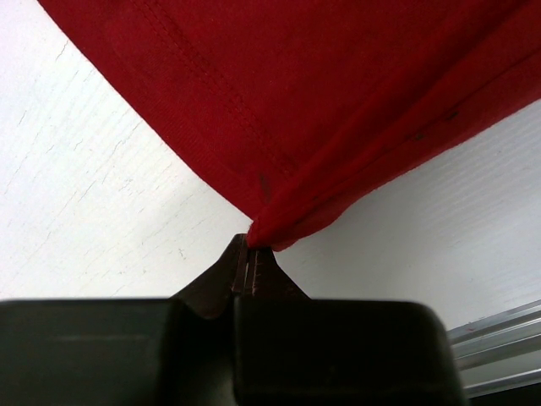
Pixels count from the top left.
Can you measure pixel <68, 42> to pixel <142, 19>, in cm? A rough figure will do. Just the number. 4
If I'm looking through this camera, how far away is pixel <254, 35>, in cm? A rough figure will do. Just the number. 12
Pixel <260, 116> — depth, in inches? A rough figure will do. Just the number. 5
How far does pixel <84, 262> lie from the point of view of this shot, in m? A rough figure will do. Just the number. 0.21
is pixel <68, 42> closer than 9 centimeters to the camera nope
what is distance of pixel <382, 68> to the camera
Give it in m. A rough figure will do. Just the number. 0.12
